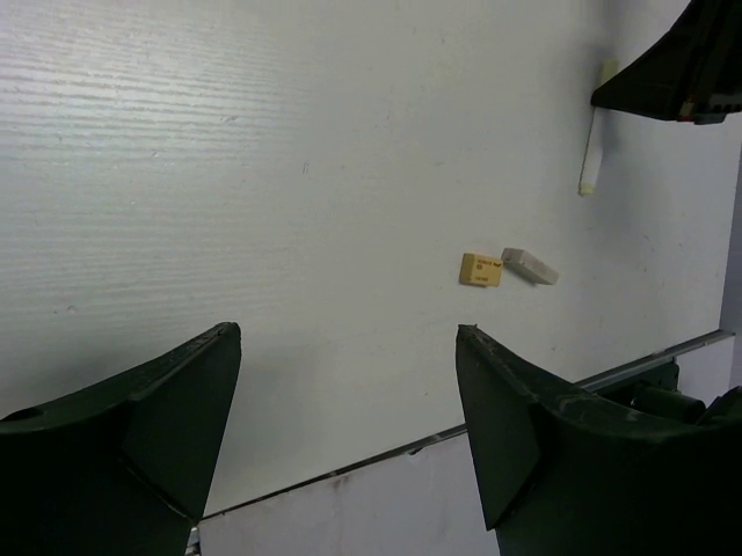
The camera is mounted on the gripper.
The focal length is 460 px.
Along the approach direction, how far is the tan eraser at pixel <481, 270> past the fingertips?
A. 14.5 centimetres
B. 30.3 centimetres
A. 14.5 centimetres
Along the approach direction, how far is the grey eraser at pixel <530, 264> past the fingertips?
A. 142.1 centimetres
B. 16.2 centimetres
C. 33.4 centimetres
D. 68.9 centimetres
B. 16.2 centimetres
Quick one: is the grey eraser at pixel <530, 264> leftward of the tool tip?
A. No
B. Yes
A. No
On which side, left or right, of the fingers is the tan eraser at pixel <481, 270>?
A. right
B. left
A. right
